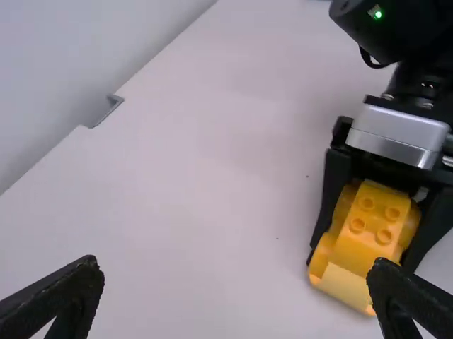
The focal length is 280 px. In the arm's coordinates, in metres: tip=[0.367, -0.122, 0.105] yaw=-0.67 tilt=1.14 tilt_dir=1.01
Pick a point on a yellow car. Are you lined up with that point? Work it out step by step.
Yellow car: at (368, 229)
Where the gripper would land if it went straight down: (279, 334)
Gap right in the image ≈ 0.070 m
Gap up in the image ≈ 0.053 m
Image right, in the arm's axes = (cos(yaw), sin(yaw)) = (cos(-0.67), sin(-0.67)) = (0.784, -0.621)
Image up, in the arm's axes = (-sin(yaw), cos(yaw)) = (0.621, 0.784)
Move = gap right × image right + gap up × image up = 0.070 × (0.784, -0.621) + 0.053 × (0.621, 0.784) = (0.088, -0.002) m
New position = tip + move = (0.367, -0.122) + (0.088, -0.002) = (0.455, -0.124) m
Length of the move = √(0.088² + (-0.002)²) = 0.088 m
Lined up (within 0.02 m)? 0.088 ≥ 0.02, so no
